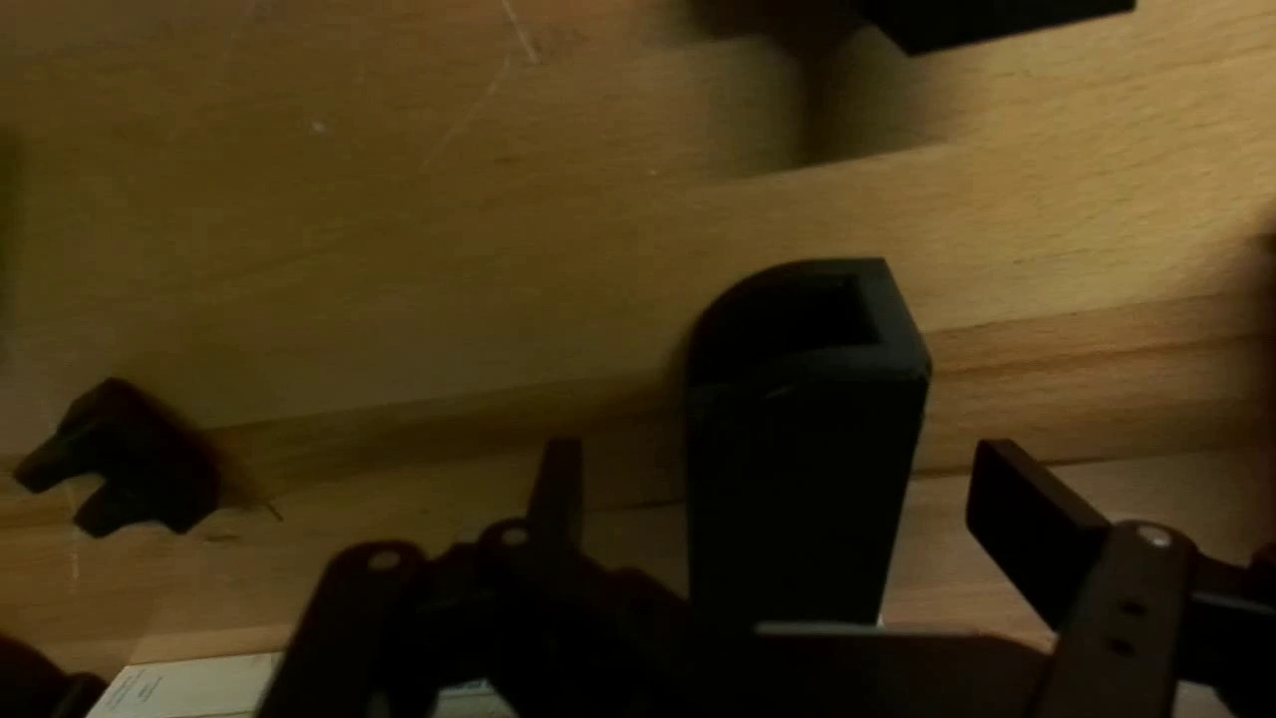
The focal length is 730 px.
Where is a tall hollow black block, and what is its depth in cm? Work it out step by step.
Position in the image: (808, 362)
Edge pixels: (687, 442), (916, 440)
Size in the image = √((916 - 687)² + (442 - 440)²) = 229 px
Actual size ≈ 4.7 cm
Depth = focal length × actual size / size in the image = 730 × 4.7 / 229 = 15.0 cm
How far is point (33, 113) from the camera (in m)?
0.155
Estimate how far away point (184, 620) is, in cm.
25.4
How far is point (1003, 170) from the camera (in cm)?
15.0
